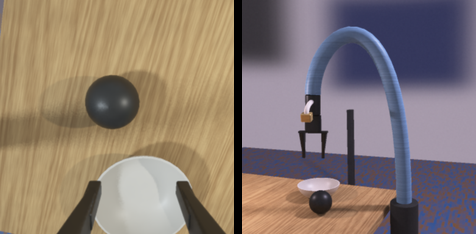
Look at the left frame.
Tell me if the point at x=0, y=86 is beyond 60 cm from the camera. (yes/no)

No.

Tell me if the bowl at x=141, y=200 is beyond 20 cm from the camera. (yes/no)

Yes.

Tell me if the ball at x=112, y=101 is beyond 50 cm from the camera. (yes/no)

No.

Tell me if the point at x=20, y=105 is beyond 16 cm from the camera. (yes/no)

Yes.

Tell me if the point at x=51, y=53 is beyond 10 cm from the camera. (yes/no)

Yes.

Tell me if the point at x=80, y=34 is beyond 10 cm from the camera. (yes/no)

Yes.

